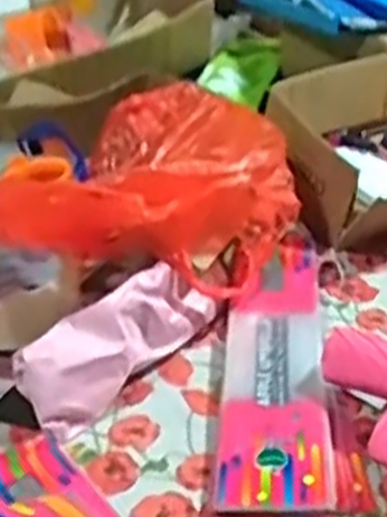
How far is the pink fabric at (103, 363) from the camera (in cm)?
73.5
